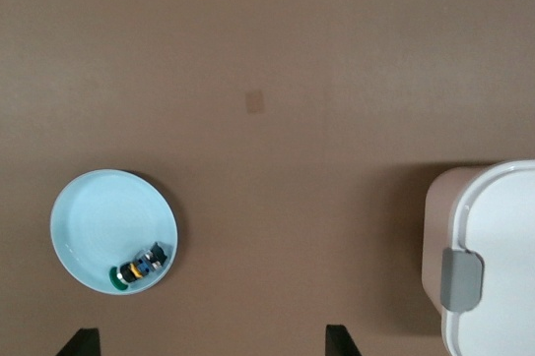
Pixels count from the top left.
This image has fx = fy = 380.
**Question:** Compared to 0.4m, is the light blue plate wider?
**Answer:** no

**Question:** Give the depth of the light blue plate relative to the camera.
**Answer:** ~0.552m

